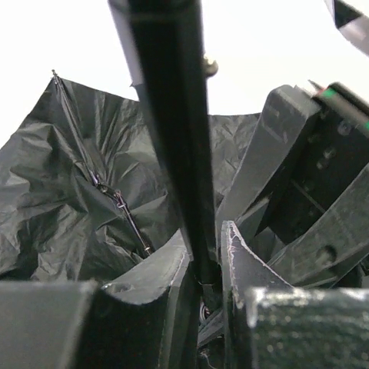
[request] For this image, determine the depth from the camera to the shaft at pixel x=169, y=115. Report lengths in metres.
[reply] Depth: 0.049 metres.
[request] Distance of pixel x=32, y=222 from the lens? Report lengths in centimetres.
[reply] 35.4 centimetres.
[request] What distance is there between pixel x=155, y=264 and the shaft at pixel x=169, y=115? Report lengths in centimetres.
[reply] It's about 5.5 centimetres.
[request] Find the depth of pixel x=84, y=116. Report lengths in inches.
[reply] Approximately 16.5 inches.
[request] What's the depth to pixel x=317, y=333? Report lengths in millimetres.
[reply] Depth: 29 millimetres.
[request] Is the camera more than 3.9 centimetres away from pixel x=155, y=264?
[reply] yep
